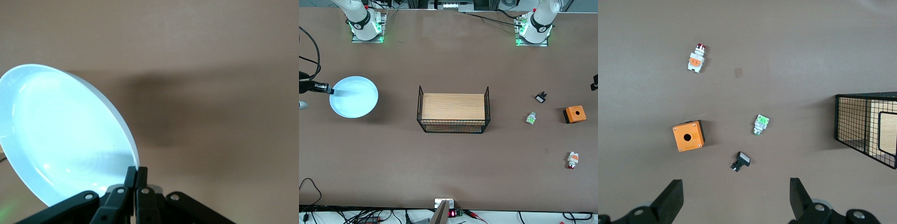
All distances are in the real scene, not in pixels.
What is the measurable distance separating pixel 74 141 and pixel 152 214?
0.353 feet

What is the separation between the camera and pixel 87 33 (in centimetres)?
42.9

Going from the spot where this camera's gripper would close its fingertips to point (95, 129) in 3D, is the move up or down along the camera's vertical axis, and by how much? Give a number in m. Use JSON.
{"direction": "up", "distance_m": 0.045}

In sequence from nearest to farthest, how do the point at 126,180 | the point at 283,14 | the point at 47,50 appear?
the point at 126,180, the point at 283,14, the point at 47,50

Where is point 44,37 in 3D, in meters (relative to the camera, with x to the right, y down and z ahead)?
(-0.271, -0.190, 0.455)

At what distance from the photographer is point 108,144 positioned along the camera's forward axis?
0.516 ft

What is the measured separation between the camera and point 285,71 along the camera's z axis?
1.215 feet

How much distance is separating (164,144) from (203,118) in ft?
0.412

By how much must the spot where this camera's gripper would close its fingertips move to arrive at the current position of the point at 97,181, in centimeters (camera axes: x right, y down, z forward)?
(-4.1, 0.8, 1.3)

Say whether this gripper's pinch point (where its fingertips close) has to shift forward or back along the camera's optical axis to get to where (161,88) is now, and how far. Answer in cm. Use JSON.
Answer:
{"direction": "forward", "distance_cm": 27.3}

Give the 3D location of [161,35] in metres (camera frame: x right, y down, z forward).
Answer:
(0.025, -0.170, 0.397)

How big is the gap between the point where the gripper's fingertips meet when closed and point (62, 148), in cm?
7.9

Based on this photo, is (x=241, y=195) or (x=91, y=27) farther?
(x=241, y=195)

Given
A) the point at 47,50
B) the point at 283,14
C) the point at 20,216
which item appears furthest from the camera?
the point at 20,216

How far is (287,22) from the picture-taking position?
0.343 metres

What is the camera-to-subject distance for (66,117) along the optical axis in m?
0.159

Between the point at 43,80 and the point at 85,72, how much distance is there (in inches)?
13.08

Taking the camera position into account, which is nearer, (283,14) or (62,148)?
(62,148)

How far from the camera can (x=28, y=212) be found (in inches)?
27.35

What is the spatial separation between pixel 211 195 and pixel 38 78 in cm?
52.1

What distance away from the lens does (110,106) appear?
13.9 centimetres

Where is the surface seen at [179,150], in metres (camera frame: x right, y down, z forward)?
(0.077, 0.101, 0.483)

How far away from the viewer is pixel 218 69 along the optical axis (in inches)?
15.59

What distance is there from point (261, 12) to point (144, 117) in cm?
33.5

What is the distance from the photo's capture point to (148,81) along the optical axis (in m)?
0.438

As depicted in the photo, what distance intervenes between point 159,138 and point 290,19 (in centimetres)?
37.3

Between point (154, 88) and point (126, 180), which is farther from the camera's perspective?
point (154, 88)
